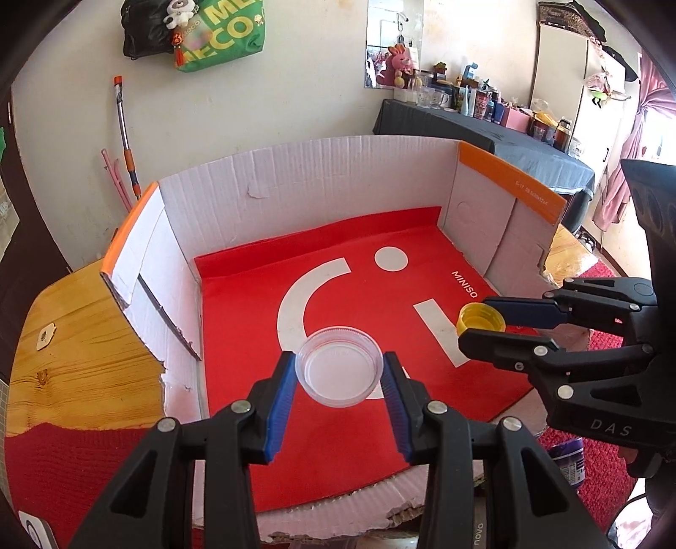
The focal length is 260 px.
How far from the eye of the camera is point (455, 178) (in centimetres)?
23.0

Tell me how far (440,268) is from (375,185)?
0.100 meters

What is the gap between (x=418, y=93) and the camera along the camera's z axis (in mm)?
832

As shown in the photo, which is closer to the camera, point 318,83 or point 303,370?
point 303,370

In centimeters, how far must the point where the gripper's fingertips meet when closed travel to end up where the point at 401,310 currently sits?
9.2

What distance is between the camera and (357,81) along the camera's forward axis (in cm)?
85.2

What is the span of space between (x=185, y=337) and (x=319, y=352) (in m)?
0.104

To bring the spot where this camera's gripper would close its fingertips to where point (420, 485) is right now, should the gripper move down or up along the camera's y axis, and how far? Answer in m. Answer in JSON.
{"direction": "down", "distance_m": 0.066}

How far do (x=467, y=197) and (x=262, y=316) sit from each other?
22.4cm

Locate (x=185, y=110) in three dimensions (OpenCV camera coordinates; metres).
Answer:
(-0.612, -0.729, 0.705)

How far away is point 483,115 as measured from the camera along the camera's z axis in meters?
0.874

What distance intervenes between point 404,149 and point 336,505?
26.9cm

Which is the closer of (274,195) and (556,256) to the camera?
(274,195)

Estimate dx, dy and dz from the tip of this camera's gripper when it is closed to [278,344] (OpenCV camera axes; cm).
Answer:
(-4.3, 0.3, 5.2)

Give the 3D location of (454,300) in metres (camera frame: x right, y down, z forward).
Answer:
(0.101, 0.007, 0.209)

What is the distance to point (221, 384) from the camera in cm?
15.9

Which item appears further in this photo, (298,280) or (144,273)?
(298,280)

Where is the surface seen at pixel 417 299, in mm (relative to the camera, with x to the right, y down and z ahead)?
(67, 6, 211)

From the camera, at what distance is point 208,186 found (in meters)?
0.172

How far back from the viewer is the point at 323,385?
11.5cm

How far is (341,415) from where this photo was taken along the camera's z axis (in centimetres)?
14.7

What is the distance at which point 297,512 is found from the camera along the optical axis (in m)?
0.104

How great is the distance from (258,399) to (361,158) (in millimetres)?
199

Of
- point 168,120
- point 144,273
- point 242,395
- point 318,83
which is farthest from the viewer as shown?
point 318,83

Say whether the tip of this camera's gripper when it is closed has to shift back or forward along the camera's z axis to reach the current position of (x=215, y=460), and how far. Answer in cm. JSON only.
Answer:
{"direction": "back", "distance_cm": 7.9}

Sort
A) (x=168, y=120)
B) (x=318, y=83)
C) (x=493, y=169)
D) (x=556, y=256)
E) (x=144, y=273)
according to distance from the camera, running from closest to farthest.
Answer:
1. (x=144, y=273)
2. (x=493, y=169)
3. (x=556, y=256)
4. (x=168, y=120)
5. (x=318, y=83)
